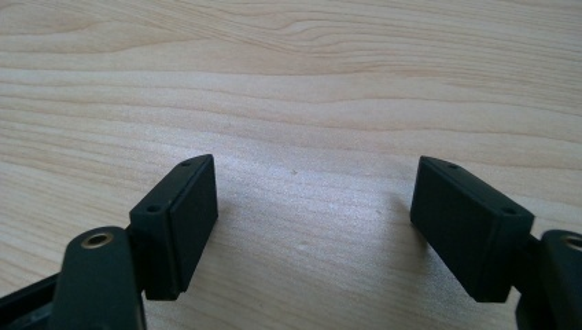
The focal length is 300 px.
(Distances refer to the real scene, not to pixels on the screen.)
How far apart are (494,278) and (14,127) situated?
0.574ft

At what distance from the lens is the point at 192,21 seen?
0.500 feet

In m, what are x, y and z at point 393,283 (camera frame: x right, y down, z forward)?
(0.034, 0.039, 0.098)

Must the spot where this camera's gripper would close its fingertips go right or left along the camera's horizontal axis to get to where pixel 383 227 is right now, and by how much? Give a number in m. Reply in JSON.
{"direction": "right", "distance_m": 0.024}

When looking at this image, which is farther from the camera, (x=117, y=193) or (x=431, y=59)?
(x=431, y=59)

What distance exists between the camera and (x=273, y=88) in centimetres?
13.4

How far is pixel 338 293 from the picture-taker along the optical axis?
9.7cm

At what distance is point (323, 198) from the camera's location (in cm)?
11.1

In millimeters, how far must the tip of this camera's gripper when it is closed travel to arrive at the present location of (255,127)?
34

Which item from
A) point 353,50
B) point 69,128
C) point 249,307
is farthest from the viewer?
point 353,50

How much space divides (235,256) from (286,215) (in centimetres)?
2.3

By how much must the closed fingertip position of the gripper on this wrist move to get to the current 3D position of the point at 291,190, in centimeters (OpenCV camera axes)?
(-0.8, 0.3, 0.0)

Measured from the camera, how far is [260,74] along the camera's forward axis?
13.7 centimetres

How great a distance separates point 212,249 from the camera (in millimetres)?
103

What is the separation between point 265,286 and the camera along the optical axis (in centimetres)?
9.8

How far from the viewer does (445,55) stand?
0.473ft

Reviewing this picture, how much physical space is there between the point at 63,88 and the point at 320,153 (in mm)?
118

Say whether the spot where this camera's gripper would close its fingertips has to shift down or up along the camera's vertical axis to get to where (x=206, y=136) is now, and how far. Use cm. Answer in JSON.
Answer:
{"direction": "up", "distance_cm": 1.8}

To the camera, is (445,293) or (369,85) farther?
(369,85)

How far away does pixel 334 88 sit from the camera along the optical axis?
134mm

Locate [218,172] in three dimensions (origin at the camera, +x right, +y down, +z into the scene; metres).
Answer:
(-0.028, 0.003, 0.115)

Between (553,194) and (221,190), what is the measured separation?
126 millimetres

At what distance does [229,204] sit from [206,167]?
0.097 ft

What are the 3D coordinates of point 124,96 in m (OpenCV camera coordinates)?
(-0.073, -0.030, 0.131)

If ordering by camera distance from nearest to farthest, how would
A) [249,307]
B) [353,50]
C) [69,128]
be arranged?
[249,307] → [69,128] → [353,50]

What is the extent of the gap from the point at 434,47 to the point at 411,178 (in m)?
0.074

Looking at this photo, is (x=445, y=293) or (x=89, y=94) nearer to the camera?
(x=445, y=293)
